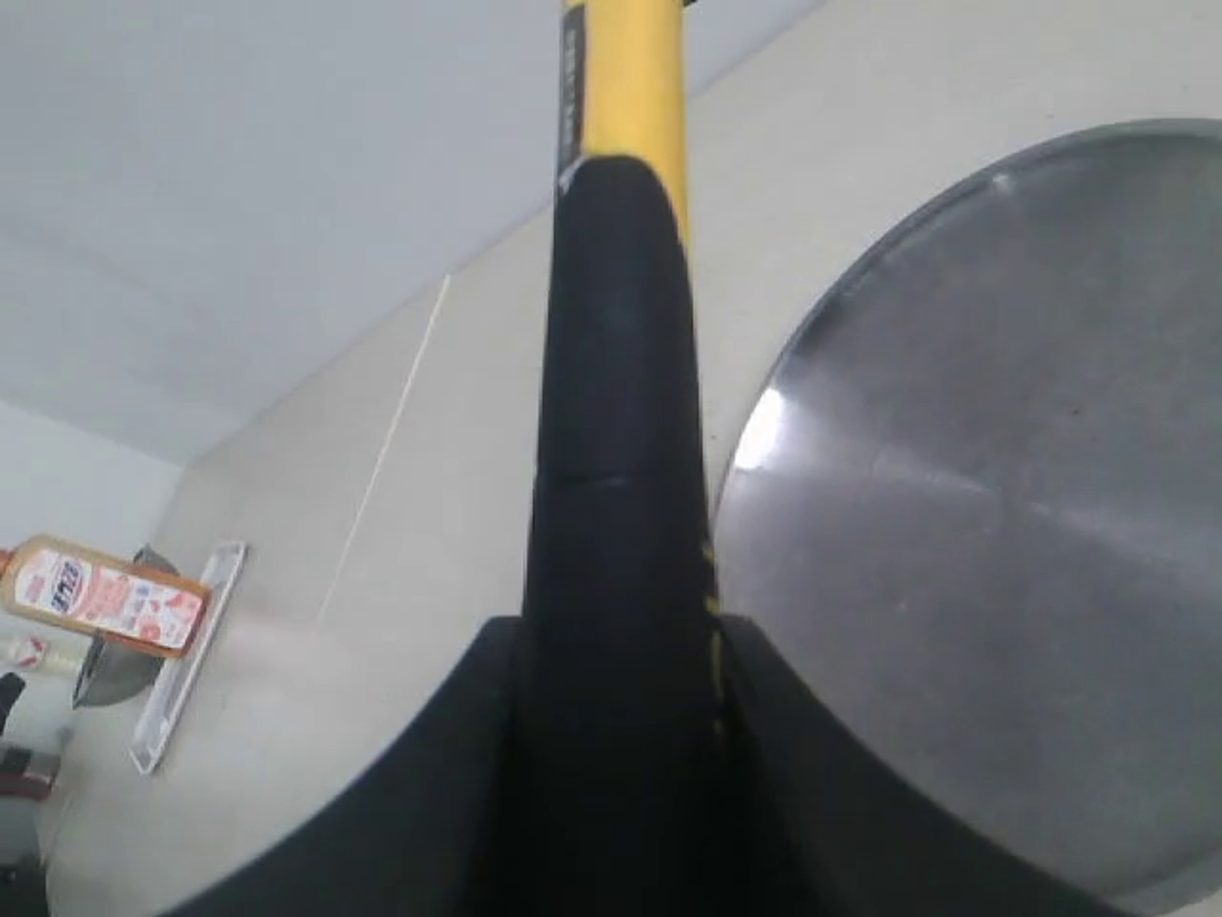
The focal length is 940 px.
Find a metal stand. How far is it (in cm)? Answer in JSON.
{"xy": [182, 660], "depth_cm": 113.7}
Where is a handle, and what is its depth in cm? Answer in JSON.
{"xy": [611, 383], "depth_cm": 10.3}
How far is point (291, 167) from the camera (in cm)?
79.3
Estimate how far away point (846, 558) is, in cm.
28.0
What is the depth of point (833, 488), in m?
0.297
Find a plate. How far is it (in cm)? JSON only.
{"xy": [955, 497], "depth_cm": 25.9}
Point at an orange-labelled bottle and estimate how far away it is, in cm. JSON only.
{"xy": [96, 595], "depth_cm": 110.2}
